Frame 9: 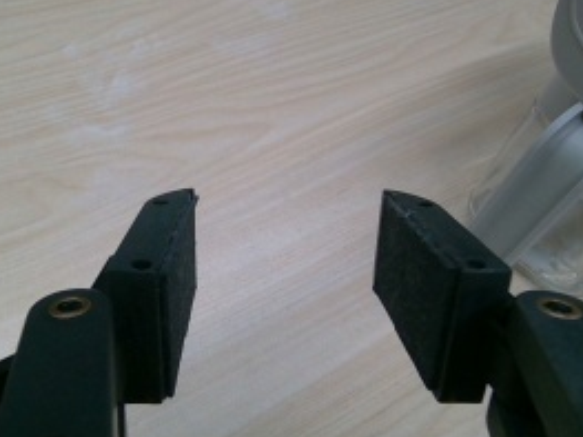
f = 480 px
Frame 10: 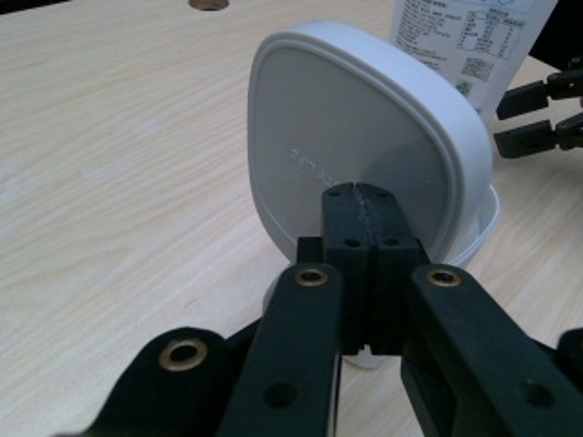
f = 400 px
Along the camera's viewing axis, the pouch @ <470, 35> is 10.7 inches out.
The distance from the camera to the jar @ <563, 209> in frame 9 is 6.7 inches.
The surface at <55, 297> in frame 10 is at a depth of 9.7 inches.
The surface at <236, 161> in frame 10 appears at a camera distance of 12.8 inches.
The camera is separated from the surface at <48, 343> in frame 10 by 9.0 inches.
